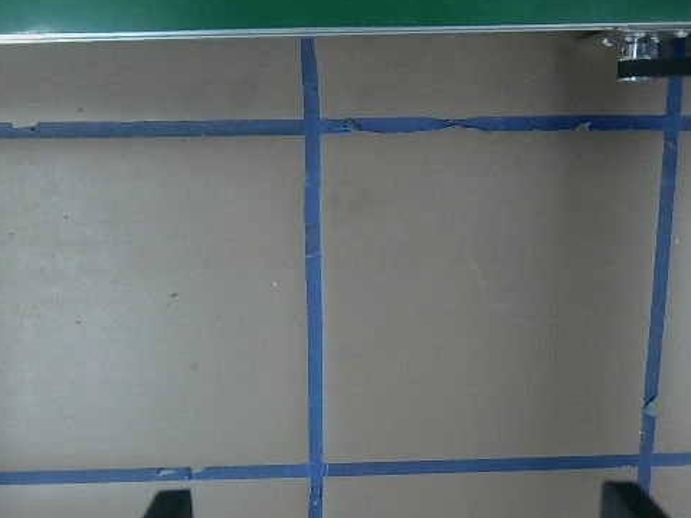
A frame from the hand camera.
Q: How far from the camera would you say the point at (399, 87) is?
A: 17.2 inches from the camera.
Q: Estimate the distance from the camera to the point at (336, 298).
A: 18.2 inches or so.
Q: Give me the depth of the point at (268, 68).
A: That's 16.9 inches.
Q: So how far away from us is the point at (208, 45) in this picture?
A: Roughly 16.8 inches from the viewpoint.
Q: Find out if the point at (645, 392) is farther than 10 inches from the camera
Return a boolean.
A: True
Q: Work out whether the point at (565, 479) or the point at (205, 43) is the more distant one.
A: The point at (565, 479) is farther.
